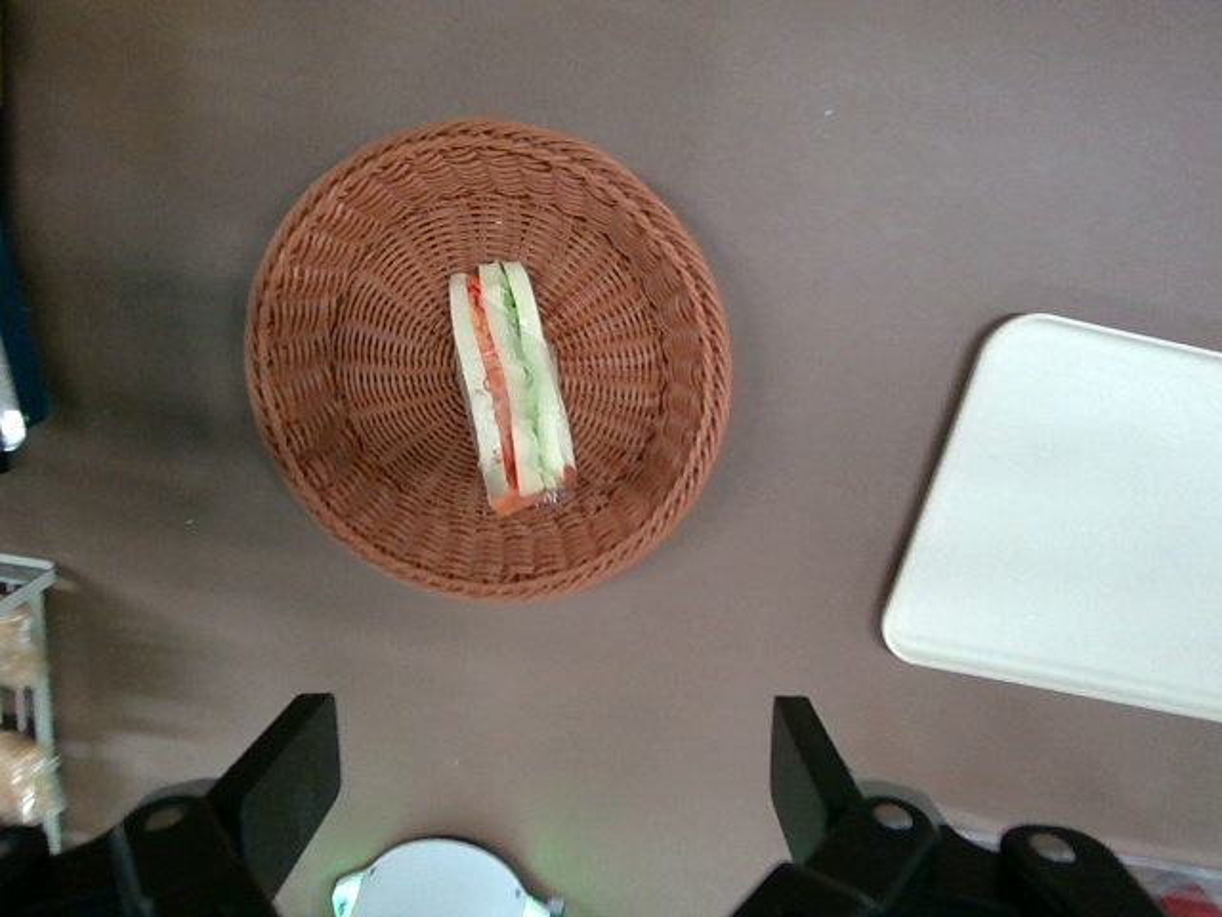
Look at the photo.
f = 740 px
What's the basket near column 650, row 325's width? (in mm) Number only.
293

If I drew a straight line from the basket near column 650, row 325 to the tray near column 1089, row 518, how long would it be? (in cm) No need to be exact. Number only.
34

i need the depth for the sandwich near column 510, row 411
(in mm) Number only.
407

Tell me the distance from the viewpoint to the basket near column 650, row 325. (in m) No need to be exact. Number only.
0.47

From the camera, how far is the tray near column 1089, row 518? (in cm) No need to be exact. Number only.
52

